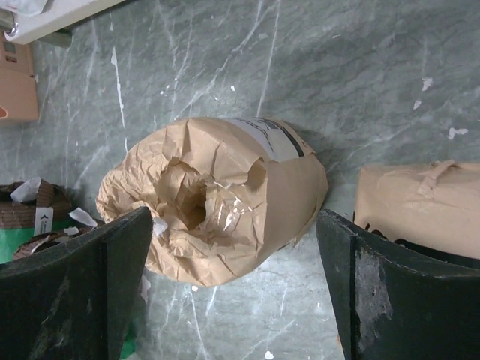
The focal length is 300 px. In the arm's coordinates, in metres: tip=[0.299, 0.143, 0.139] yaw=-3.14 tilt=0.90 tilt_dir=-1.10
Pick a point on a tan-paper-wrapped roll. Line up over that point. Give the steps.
Tan-paper-wrapped roll: pixel (232, 189)
Going straight down, the gripper lands at: (250, 207)
Offset right in the picture ≈ -0.010 m
Offset up in the picture ≈ 0.010 m
Picture right, in the arm's axes = (cos(yaw), sin(yaw)) = (cos(-3.14), sin(-3.14)) = (-1.000, -0.002)
Picture up, in the arm's axes = (-sin(yaw), cos(yaw)) = (0.002, -1.000)
Move = offset right × picture right + offset up × picture up = -0.010 × (-1.000, -0.002) + 0.010 × (0.002, -1.000) = (0.010, -0.010) m
New position = tip + move = (0.299, 0.143) + (0.010, -0.010) = (0.309, 0.133) m
Length of the move = √(0.010² + (-0.010)²) = 0.014 m
Lined up to begin with (within 0.02 m)? 0.014 < 0.02, so yes
